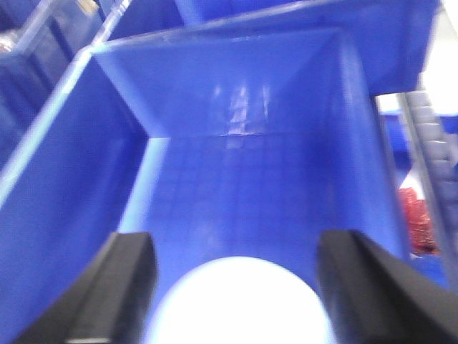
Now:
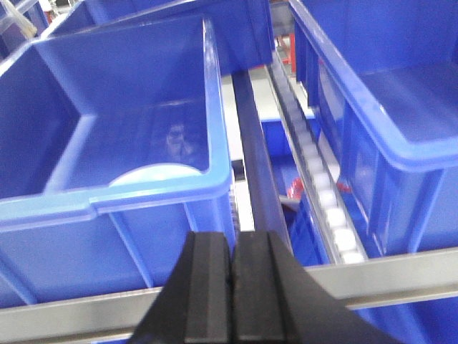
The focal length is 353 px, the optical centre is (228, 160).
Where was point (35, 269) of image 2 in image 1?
out of view
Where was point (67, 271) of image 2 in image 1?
out of view
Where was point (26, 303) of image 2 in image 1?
out of view
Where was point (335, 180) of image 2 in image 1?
out of view
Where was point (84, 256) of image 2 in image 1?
out of view
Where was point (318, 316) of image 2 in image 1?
on the gripper
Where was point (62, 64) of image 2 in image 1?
[131, 78]
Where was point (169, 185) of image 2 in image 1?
out of view
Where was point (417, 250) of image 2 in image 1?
out of view
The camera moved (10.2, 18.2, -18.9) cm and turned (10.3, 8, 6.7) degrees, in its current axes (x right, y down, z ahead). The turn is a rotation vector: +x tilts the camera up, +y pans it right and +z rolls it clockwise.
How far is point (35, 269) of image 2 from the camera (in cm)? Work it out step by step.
Match in image 1: out of view, so can't triangulate
Depth ≈ 37.4 cm
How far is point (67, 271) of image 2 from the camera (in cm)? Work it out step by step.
Match in image 1: out of view, so can't triangulate
Depth ≈ 38.1 cm
